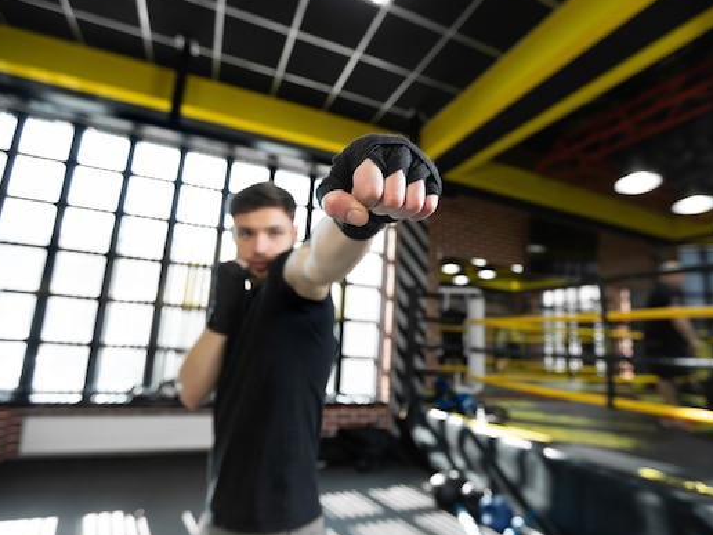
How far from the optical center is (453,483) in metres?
2.64

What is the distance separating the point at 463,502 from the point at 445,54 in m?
3.13

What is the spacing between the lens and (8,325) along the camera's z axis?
3944 millimetres

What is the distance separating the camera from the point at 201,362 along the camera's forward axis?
3.15 ft

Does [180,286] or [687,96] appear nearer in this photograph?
[180,286]

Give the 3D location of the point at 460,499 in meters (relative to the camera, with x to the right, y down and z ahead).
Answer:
(0.73, 1.63, 2.60)

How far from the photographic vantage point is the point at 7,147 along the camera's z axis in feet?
12.4

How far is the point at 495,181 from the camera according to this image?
1.80 m

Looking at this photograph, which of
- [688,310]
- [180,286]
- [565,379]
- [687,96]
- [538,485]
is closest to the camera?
[180,286]

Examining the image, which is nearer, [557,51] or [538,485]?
[538,485]

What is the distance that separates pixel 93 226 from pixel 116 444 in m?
2.30

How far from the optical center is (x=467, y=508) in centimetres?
255

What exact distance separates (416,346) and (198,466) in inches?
95.4

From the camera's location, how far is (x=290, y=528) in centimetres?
86

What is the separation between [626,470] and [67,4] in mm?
5025

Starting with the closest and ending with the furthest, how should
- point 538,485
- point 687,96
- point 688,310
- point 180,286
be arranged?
point 180,286 < point 538,485 < point 688,310 < point 687,96

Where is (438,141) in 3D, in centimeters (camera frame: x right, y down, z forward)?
(30, -45, 133)

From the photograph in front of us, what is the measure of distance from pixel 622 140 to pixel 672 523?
4.19m

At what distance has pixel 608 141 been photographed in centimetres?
442

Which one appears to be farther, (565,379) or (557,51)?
(565,379)

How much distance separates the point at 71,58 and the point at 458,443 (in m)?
4.79

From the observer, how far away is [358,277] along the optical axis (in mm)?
686

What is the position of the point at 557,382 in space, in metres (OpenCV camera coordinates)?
(3.16, 1.80, 5.78)
